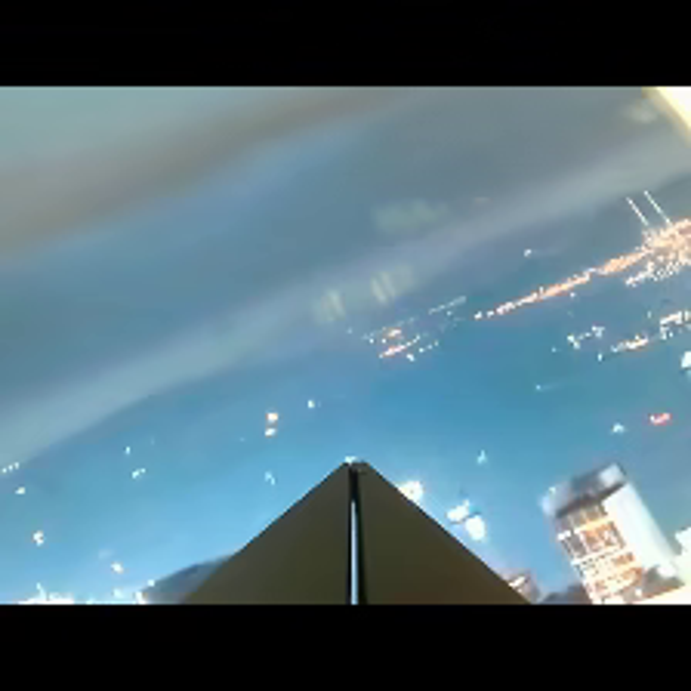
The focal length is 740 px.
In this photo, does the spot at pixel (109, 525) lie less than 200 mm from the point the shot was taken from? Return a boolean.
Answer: False
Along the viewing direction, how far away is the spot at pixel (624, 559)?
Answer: 444 mm
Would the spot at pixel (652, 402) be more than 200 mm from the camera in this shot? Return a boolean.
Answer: True
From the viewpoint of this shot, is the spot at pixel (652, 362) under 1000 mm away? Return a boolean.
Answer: True
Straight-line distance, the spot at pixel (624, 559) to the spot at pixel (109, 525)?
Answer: 328 mm
